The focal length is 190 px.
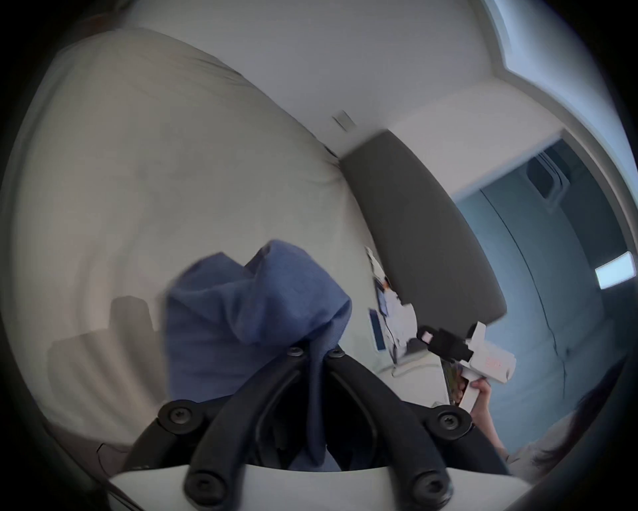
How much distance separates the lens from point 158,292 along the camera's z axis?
0.169m

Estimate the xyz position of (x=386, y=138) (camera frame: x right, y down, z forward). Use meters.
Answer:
(0.453, -0.792, 1.058)

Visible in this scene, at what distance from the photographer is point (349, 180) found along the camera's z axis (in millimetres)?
1180

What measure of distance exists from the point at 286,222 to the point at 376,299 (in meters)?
0.442

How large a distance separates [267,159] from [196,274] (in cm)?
46.5

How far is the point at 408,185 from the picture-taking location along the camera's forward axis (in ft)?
2.968

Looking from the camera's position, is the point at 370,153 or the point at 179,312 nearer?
the point at 179,312

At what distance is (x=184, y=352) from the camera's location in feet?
0.501

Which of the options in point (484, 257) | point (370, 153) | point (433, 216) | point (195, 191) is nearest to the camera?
point (195, 191)

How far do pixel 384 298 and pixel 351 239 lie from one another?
27.8 cm

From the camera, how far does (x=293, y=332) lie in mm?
104

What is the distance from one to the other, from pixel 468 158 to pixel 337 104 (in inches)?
37.57

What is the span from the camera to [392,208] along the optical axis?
3.095 ft

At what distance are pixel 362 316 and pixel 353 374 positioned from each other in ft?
1.623

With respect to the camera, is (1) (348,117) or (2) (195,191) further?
(1) (348,117)

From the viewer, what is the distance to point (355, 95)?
40.35 inches

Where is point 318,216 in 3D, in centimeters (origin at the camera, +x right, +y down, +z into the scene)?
(-0.2, -13.4, 63.0)

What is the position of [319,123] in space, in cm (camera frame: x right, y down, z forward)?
(0.1, -100.0, 120.1)

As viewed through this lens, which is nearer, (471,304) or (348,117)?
(471,304)

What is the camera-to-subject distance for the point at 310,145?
3.553 ft

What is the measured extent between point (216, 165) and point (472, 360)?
63.7cm

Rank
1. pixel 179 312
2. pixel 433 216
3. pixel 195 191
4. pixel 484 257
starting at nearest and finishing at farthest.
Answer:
pixel 179 312, pixel 195 191, pixel 484 257, pixel 433 216

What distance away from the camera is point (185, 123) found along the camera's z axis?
0.997 ft
